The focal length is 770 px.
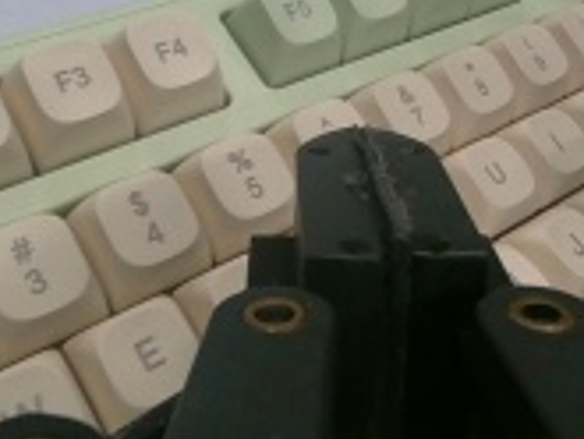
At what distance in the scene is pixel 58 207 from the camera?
0.401 ft

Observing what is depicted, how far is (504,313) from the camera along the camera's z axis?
72mm

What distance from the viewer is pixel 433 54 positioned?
0.165m

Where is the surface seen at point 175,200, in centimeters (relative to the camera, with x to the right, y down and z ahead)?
(-1.8, -0.3, 12.1)

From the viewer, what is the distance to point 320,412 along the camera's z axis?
0.061 m

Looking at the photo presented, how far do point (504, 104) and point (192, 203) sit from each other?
2.74 inches

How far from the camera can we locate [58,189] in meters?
0.124

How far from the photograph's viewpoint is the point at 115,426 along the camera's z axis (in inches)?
4.19

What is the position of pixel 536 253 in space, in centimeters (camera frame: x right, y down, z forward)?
(4.5, 0.6, 14.2)

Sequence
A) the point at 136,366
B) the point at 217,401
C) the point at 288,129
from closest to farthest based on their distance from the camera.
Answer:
the point at 217,401 < the point at 136,366 < the point at 288,129

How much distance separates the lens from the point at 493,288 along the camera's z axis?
0.252 ft

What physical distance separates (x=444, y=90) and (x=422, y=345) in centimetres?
8.6

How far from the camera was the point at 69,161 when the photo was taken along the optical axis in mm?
127

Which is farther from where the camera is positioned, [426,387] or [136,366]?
[136,366]

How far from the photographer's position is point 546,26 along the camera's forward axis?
0.563 feet

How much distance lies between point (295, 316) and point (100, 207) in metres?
0.053

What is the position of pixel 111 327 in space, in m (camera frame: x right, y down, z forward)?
(-0.026, 0.015, 0.111)

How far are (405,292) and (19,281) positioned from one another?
59 mm

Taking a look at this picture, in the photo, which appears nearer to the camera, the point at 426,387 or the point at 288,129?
the point at 426,387

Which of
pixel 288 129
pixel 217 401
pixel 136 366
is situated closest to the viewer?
pixel 217 401

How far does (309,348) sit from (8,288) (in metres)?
0.057

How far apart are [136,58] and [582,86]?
0.336ft
